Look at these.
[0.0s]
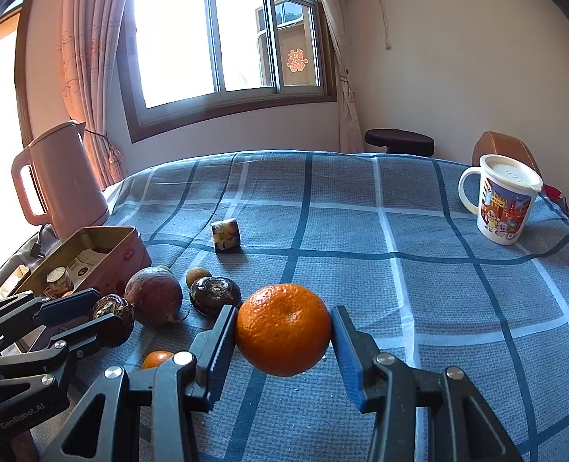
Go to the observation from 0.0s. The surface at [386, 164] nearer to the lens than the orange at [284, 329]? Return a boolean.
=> false
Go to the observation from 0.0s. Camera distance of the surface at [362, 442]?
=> roughly 9.4 cm
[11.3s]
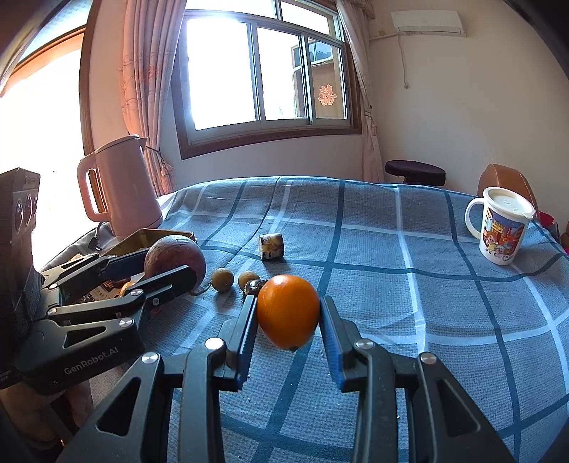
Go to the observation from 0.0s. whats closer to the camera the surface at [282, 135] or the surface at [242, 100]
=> the surface at [242, 100]
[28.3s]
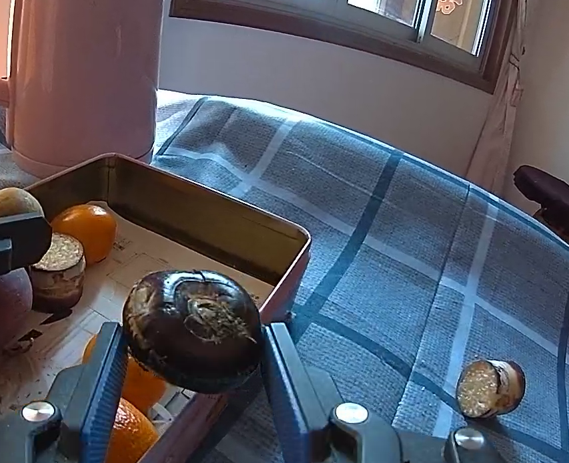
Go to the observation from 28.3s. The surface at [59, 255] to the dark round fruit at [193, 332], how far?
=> roughly 11.5 cm
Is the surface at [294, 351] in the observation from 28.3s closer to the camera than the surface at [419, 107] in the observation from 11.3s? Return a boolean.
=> true
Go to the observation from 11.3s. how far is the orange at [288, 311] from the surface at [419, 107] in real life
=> roughly 251.9 cm
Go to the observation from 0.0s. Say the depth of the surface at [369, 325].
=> roughly 16.9 cm
